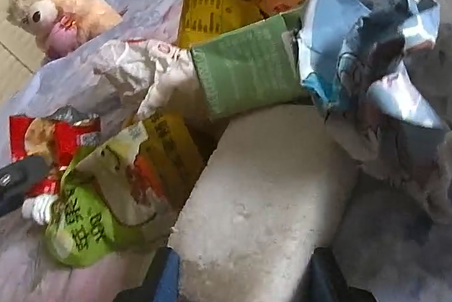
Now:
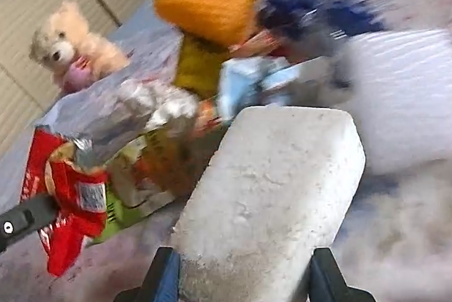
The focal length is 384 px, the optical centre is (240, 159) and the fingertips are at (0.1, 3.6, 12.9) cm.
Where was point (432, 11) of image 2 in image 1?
out of view
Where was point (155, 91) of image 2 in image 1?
[151, 55]
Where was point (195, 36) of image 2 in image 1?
out of view
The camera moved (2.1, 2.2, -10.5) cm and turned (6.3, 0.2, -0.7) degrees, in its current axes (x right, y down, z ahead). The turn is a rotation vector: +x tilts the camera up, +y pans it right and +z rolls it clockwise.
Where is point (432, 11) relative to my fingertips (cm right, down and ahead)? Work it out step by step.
Match in image 1: out of view, so can't triangulate
Depth ~ 25.6 cm
Right of the camera ~ 14.9 cm
Down from the camera ~ -11.5 cm
Offset = (right, down, depth) - fingertips = (14.9, -11.5, 25.6) - (0.1, 3.6, 12.9) = (14.8, -15.1, 12.7) cm
Would closing now pinch that exact spot? no
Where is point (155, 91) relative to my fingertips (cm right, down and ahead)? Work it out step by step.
Match in image 1: (151, 55)
Lens distortion: small
Without the rotation = (151, 55) rotated by (-6.3, -0.2, 0.7) degrees = (153, 98)
Disparity in y = 98 - 91 = 7 px, too small to triangulate
Depth ~ 29.8 cm
Right of the camera ~ -6.8 cm
Down from the camera ~ -5.4 cm
Offset = (right, down, depth) - fingertips = (-6.8, -5.4, 29.8) - (0.1, 3.6, 12.9) = (-6.9, -9.0, 16.9) cm
Would closing now pinch that exact spot? no
